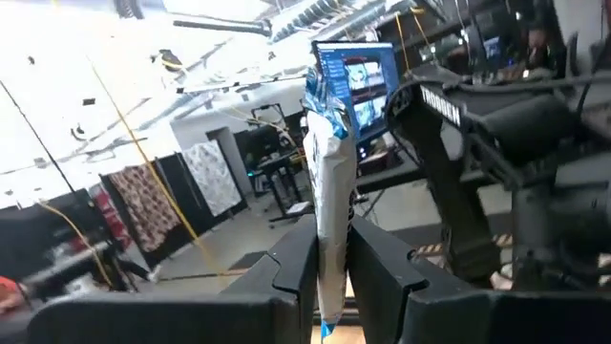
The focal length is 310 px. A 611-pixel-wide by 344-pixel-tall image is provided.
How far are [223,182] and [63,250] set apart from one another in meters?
3.31

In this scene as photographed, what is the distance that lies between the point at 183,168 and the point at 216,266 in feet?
6.45

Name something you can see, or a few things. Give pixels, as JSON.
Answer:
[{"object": "blue-and-white candy bar", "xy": [326, 163]}]

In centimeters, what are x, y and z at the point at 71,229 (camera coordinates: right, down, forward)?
(-190.9, 44.3, 247.1)

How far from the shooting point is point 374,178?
121.4 centimetres

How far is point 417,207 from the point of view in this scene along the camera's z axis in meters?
3.40

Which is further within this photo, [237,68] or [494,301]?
[237,68]

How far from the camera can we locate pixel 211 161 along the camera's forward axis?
548.8 cm

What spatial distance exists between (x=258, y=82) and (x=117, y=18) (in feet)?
7.27

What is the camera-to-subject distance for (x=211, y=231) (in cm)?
562.5

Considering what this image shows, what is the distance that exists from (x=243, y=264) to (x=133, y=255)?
1.63 metres

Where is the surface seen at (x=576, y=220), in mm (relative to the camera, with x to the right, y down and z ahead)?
(185, 31, 211)

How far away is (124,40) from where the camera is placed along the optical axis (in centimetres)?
394.3

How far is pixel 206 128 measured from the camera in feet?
16.79

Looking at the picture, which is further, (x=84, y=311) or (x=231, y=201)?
(x=231, y=201)

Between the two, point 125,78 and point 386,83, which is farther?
point 125,78

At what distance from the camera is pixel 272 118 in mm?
5380

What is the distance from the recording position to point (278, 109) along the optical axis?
17.632ft
